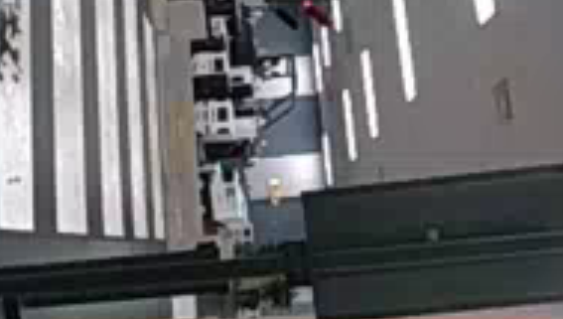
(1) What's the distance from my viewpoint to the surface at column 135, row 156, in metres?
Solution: The camera is 5.335 m from the surface at column 135, row 156.
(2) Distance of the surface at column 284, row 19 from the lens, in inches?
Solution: Roughly 305.5 in.
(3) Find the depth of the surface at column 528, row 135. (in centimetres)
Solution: Roughly 402.6 cm.
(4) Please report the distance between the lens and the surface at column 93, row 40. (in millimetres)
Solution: Estimated at 4273 mm.
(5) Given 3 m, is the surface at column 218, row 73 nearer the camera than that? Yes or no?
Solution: No
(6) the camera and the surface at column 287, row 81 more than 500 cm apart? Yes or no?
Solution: Yes
